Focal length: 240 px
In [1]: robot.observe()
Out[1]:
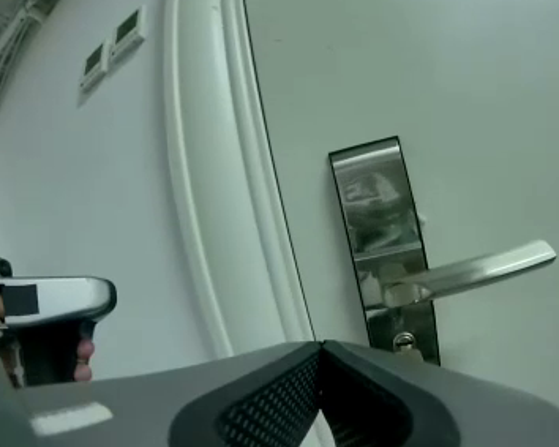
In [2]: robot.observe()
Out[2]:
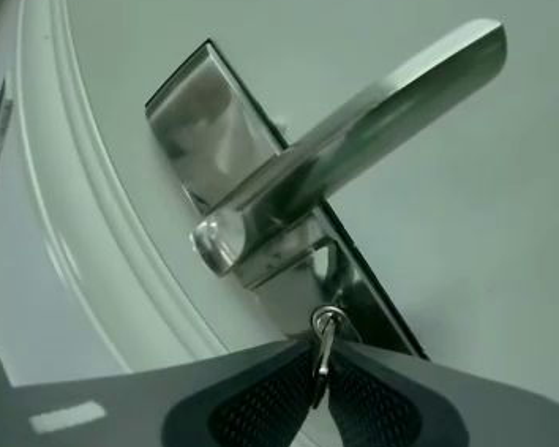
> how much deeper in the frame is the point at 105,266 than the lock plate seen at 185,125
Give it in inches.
2 inches
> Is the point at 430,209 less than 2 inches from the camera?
no
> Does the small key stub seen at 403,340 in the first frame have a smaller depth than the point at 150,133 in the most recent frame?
no
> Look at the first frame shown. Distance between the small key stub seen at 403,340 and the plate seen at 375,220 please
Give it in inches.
5 inches
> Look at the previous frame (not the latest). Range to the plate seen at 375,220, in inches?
8 inches
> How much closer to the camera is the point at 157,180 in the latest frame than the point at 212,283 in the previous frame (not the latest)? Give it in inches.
4 inches
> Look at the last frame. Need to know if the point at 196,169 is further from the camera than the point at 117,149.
no
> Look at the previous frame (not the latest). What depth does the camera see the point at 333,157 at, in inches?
9 inches
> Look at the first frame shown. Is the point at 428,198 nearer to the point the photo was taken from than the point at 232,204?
yes
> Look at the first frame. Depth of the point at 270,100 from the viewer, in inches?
10 inches
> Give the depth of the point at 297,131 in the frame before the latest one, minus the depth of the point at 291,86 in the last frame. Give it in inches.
4 inches
